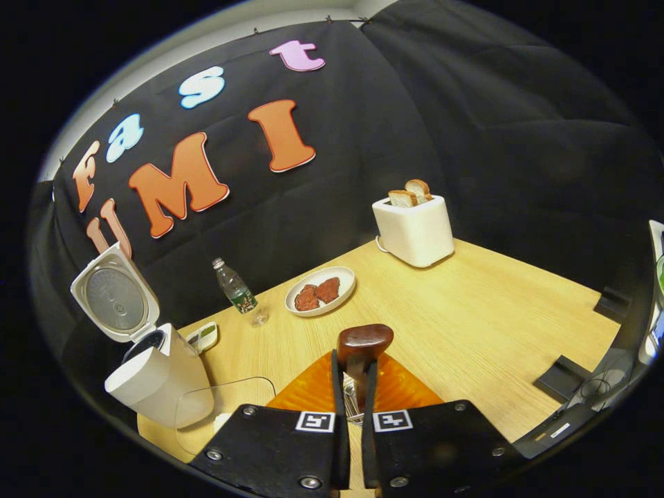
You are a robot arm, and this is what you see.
The depth at the dark brown wooden spoon at (364, 339) is 10.7 centimetres.
Looking through the camera, the spot at pixel (530, 328) is about 21.7 centimetres away.
Checking the spot at pixel (357, 132) against the spot at pixel (483, 278), the one with less depth is the spot at pixel (483, 278).
From the viewpoint of this photo, the white toaster at (413, 228) is 45.5 centimetres away.
Between the plate at (320, 304) and the spot at pixel (272, 146), the lens is nearest to the plate at (320, 304).
